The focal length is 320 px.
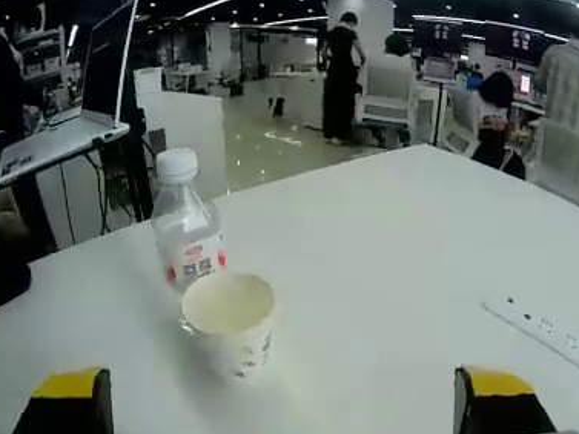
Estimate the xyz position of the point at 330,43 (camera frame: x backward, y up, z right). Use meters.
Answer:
(-3.092, 1.854, 0.447)

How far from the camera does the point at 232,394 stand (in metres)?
0.239

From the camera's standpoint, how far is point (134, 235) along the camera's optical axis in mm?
461

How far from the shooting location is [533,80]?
206.3cm

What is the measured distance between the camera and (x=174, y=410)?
8.68 inches

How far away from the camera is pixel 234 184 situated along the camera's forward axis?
250.0cm

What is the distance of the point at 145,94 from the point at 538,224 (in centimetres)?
276.4

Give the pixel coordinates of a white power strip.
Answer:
(569, 348)

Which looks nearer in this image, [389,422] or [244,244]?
[389,422]

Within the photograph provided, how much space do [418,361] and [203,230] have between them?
0.753ft

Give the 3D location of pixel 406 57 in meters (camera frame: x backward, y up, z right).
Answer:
(-2.526, 1.440, 1.044)

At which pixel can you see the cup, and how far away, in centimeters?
(234, 321), 21.9 centimeters

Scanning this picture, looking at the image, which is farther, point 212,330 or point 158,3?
point 158,3

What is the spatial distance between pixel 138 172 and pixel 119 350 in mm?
567

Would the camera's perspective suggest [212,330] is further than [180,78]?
No

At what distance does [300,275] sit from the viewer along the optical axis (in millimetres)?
387

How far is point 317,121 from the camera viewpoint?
4094 mm

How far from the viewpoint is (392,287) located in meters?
0.365

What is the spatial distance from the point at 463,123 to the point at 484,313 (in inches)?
90.20
